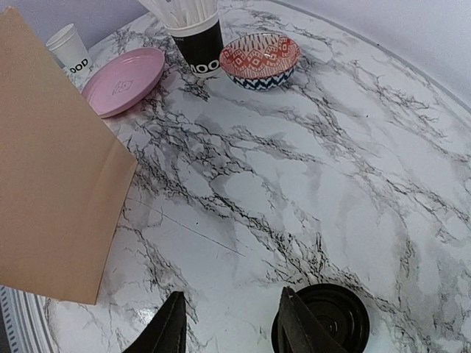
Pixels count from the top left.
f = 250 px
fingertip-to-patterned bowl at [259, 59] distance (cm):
37.9
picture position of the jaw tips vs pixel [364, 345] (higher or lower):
higher
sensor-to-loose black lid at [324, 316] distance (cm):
20.0
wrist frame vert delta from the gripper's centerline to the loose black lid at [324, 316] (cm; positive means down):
11.8
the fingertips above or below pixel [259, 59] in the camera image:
below
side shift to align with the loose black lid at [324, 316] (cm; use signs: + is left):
-8.7
